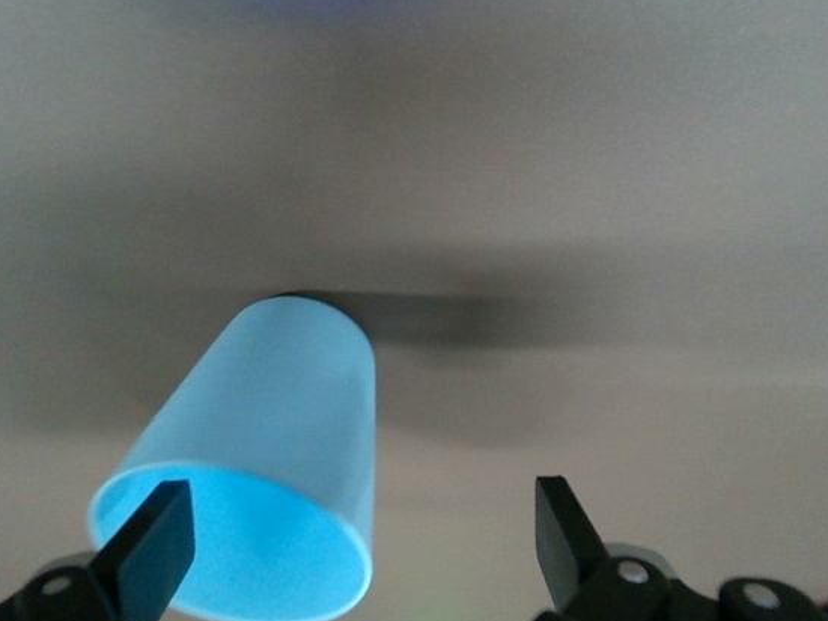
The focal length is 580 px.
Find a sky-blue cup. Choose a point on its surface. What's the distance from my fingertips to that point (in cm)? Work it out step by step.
Where the fingertips would meet: pixel (365, 484), depth ≈ 16.4 cm
Sky-blue cup: pixel (265, 427), depth ≈ 15.2 cm
Ahead = object depth - fingertip depth = 15.2 - 16.4 = -1.2 cm
Right of the fingertips ≈ -2.5 cm
Down from the fingertips ≈ -1.9 cm
Total distance = sqrt(ahead^2 + right^2 + down^2) = sqrt((-1.2)^2 + (-2.5)^2 + (-1.9)^2) = 3.4 cm
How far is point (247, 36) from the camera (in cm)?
16.1
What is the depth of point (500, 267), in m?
0.195
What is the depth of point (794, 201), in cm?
17.2
